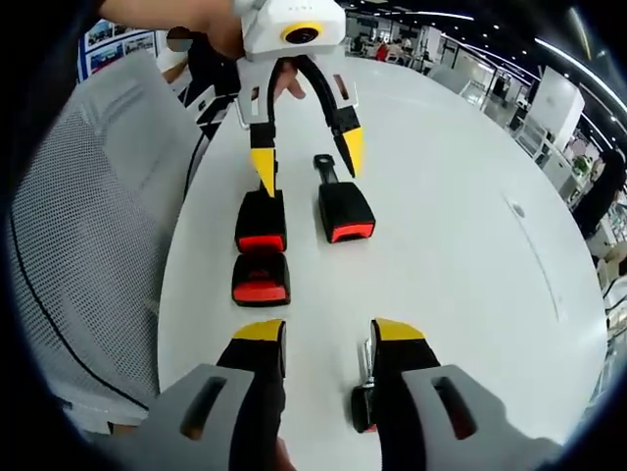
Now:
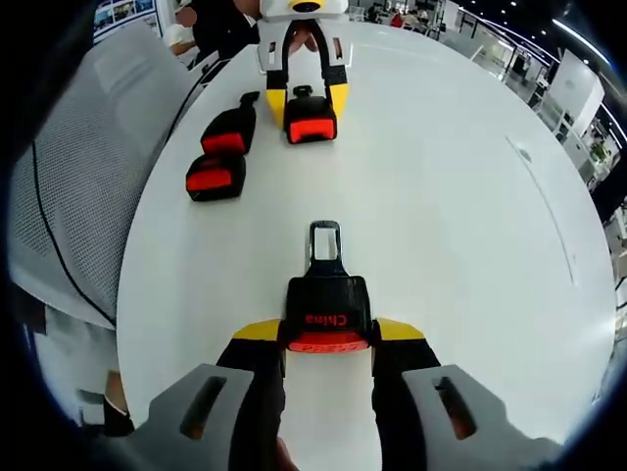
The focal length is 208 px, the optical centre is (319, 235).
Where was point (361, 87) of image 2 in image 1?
[378, 156]
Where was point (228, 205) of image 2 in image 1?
[278, 310]
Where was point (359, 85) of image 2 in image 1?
[375, 153]
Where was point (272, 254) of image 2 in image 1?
[330, 358]
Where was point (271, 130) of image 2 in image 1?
[302, 217]
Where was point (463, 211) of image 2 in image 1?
[472, 292]
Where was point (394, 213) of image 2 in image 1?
[421, 308]
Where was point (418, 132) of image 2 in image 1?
[434, 212]
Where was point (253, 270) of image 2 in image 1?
[315, 373]
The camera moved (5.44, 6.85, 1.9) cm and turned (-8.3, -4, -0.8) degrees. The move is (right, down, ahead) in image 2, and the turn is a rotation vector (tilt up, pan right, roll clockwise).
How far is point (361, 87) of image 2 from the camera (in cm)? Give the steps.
Same point in image 1: (378, 156)
Lens distortion: too large to triangulate
Depth ≈ 28.3 cm
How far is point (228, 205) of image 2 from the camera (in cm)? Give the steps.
Same point in image 1: (278, 310)
Lens distortion: too large to triangulate
Depth ≈ 17.1 cm
